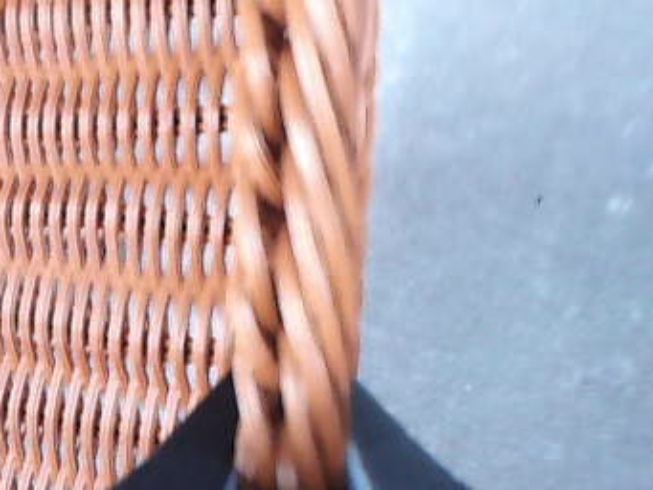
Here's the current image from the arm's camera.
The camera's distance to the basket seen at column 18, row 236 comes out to twenty-one centimetres.
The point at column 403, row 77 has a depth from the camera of fifty-two centimetres.
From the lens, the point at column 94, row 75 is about twenty centimetres away.
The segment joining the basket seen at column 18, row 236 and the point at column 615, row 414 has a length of twenty-nine centimetres.
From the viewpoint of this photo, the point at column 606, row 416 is forty centimetres away.
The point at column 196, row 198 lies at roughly nineteen centimetres from the camera.
